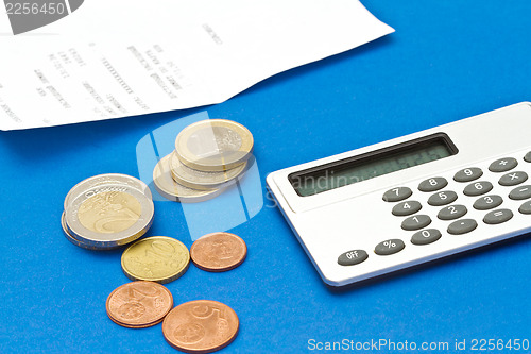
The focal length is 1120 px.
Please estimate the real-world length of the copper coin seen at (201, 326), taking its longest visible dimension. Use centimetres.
2.0 centimeters
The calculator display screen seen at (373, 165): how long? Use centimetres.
4.9 centimeters
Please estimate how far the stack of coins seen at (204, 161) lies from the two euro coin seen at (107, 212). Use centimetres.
3.3 centimeters
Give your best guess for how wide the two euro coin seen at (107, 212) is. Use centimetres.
2.7 centimeters
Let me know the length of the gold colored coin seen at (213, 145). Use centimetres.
2.4 centimeters
